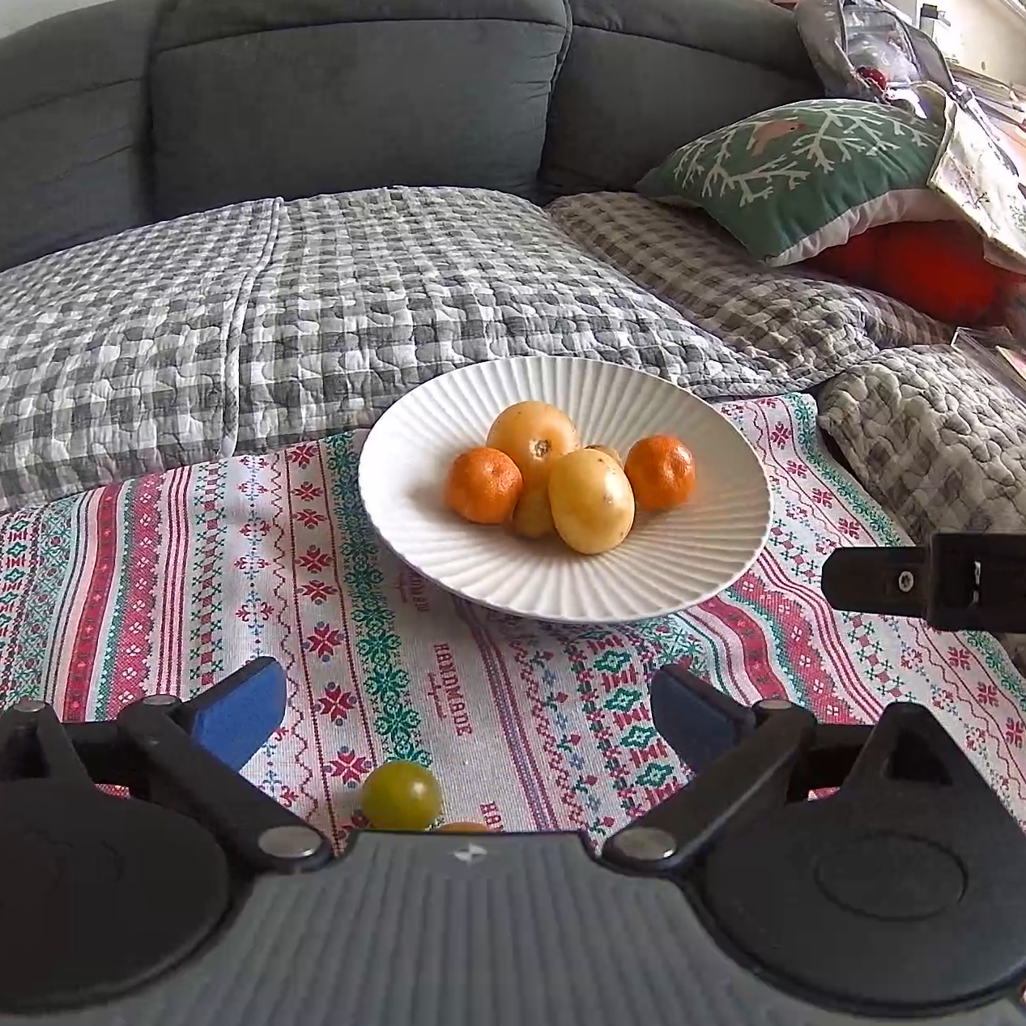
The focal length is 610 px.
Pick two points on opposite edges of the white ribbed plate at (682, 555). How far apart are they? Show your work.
True span ≈ 20.6 cm
Opposite edges: (361, 455), (769, 523)
Span in pixels = sqrt((769 - 361)^2 + (523 - 455)^2) = 414 px
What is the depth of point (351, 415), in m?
0.364
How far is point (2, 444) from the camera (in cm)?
31.0
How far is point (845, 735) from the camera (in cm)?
8.2
